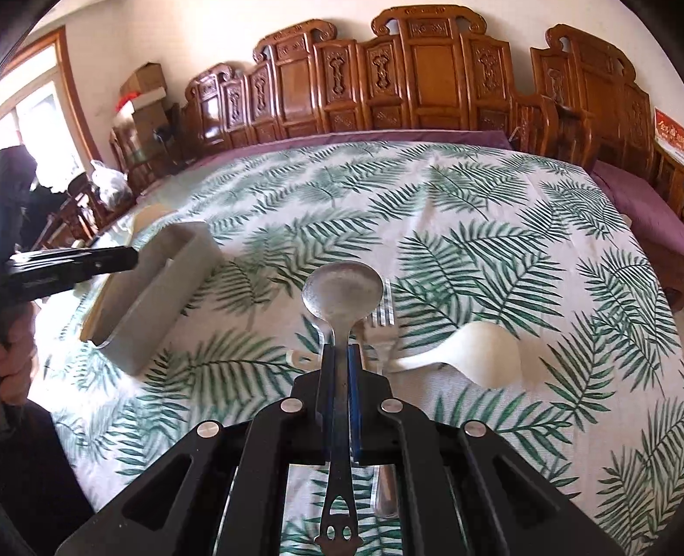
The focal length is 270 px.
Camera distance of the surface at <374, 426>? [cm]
Around 7.2 centimetres.

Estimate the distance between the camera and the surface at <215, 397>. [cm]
It's about 18.6 centimetres away.

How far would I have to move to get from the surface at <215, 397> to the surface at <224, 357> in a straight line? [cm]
4.0 centimetres or so.

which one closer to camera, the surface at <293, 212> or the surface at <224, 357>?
The surface at <224, 357> is nearer.

